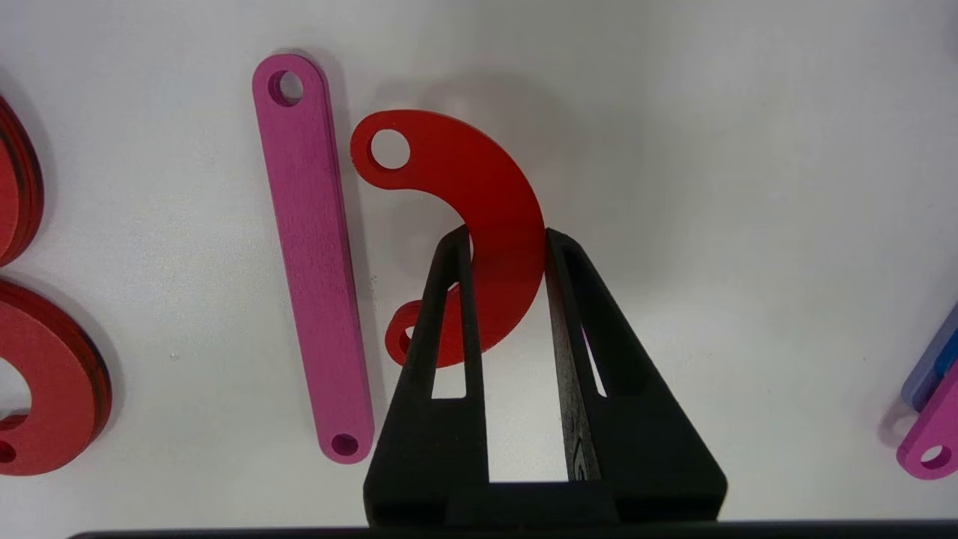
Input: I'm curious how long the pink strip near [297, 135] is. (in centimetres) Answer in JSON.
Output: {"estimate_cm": 12.8}
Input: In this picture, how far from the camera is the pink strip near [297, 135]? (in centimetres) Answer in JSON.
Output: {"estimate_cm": 13.1}
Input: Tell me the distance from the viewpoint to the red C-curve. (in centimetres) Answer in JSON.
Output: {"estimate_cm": 11.5}
